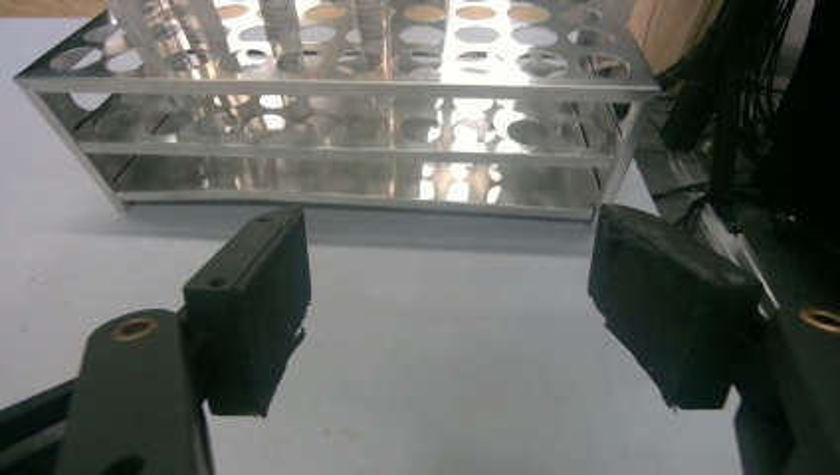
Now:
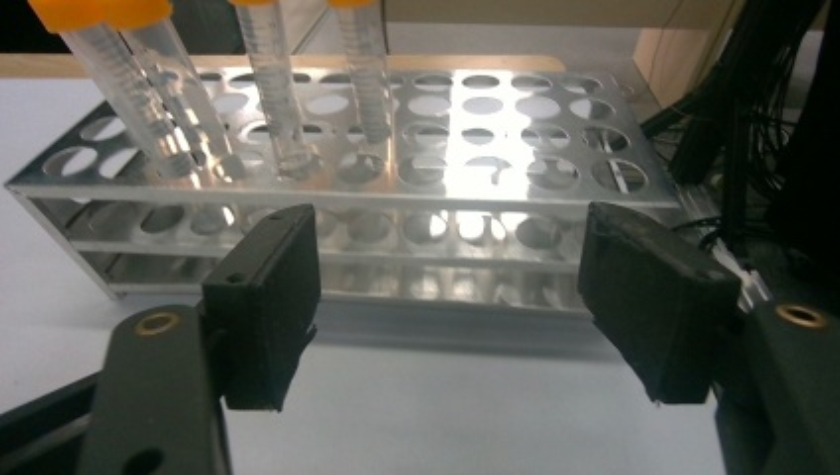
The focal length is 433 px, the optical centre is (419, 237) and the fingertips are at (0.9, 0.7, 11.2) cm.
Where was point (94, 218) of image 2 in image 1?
[100, 122]
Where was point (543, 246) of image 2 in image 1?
[534, 141]
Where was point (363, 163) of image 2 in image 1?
[361, 60]
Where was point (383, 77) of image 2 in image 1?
out of view
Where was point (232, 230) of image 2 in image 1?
[233, 133]
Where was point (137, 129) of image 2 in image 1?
[142, 32]
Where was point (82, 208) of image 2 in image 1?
[88, 115]
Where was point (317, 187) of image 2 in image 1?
[316, 76]
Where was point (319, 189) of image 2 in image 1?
[318, 78]
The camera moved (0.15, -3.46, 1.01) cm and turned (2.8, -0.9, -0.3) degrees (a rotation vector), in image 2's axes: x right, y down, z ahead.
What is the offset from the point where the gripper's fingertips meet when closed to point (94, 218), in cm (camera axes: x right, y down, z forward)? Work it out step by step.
Same point in image 1: (100, 122)
Lens distortion: small
Corrected for the turn = (100, 122) rotated by (-2.8, 0.9, 0.3) degrees = (115, 144)
Disparity in y = 144 - 218 = -74 px
Pixels from centre = 144 - 237 = -93 px
Depth = (focal length × move down - pixels from centre × move ahead) / disparity = (433 × (-3.46) - (-93) × 1.01) / (-74) = (-1498.18 - (-93.93)) / (-74) = -1404.25 / (-74) = 19.0 cm
Right of the camera ≈ -14.4 cm
Down from the camera ≈ -0.8 cm
From the fingertips = (right, down, depth) - fingertips = (-14.4, -0.8, 19.0) - (0.9, 0.7, 11.2) = (-15.3, -1.5, 7.8) cm
Is that point where the fingertips would close? no
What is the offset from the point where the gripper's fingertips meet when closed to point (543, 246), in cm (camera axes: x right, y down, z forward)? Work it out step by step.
Same point in image 1: (534, 141)
Lens distortion: small
Corrected for the turn = (534, 141) rotated by (-2.8, 0.9, 0.3) degrees = (541, 163)
Disparity in y = 163 - 246 = -83 px
Pixels from centre = 163 - 237 = -74 px
Depth = (focal length × move down - pixels from centre × move ahead) / disparity = (433 × (-3.46) - (-74) × 1.01) / (-83) = (-1498.18 - (-74.74)) / (-83) = -1423.44 / (-83) = 17.1 cm
Right of the camera = (x - centre x) × depth / focal length = (543 - 419) × 17.1 / 433 = 4.9 cm
Down from the camera = (y - centre y) × depth / focal length = (246 - 237) × 17.1 / 433 = 0.4 cm
From the fingertips = (right, down, depth) - fingertips = (4.9, 0.4, 17.1) - (0.9, 0.7, 11.2) = (4.0, -0.3, 5.9) cm
Is that point where the fingertips would close? no
